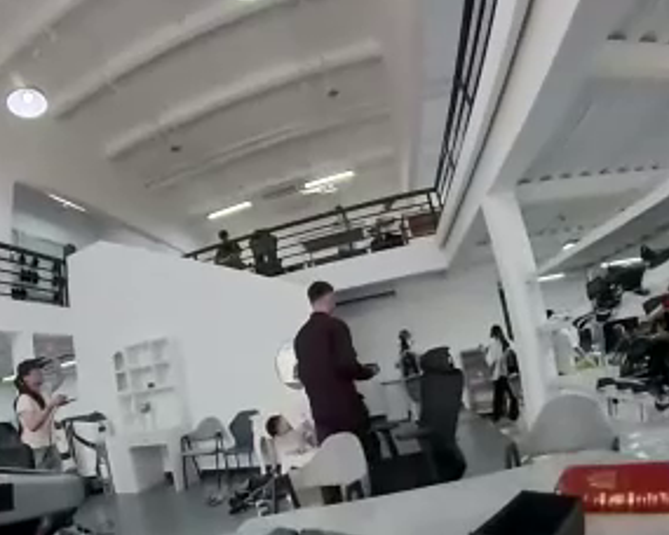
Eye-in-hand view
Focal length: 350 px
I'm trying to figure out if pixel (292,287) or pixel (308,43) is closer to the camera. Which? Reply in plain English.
Going with pixel (292,287).

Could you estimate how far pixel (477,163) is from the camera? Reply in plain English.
That's 3.14 metres.

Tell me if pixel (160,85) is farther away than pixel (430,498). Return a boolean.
True

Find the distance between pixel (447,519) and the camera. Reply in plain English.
It's about 0.69 metres away.

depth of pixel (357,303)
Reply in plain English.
It's 6.18 metres away.

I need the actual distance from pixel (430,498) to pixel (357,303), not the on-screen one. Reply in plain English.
Somewhere around 5.34 metres.

